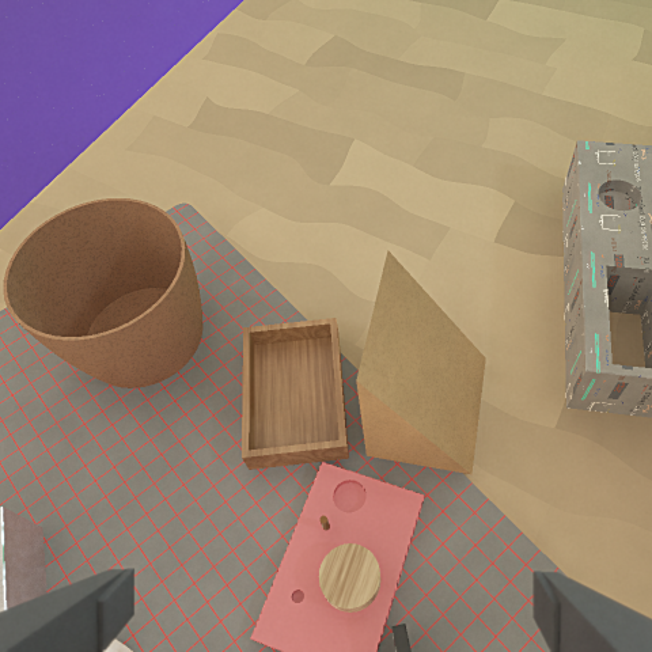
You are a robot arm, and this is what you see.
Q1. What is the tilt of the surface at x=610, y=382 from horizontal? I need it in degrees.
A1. 90°

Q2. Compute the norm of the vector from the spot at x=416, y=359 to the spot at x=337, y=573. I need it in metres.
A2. 0.13 m

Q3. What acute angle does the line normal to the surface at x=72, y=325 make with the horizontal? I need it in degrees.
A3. 12°

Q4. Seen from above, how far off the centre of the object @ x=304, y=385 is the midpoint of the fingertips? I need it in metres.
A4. 0.17 m

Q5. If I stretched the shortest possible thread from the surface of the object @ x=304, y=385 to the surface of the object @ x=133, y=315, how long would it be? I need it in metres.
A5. 0.03 m

